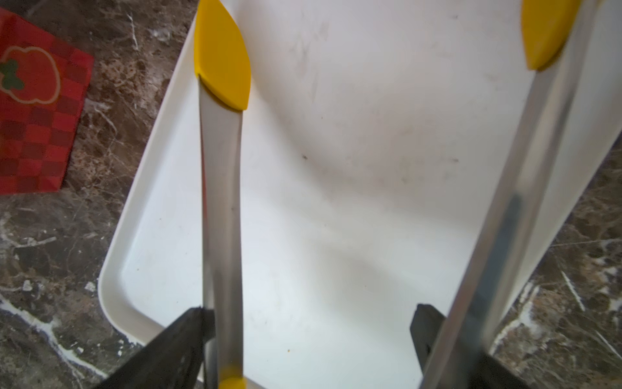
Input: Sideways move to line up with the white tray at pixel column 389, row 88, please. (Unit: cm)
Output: Something like 5 centimeters to the right.
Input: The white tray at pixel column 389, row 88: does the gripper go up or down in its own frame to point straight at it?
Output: To aim directly at the white tray at pixel column 389, row 88, the end effector must shift, in its own frame, up.
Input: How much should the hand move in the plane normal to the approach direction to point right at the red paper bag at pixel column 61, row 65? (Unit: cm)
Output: Go 18 centimeters to the left and 9 centimeters up.
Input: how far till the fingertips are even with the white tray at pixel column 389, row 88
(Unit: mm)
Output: That'd be 100 millimeters.
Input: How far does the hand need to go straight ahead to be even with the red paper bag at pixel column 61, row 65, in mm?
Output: Something like 109 millimeters.
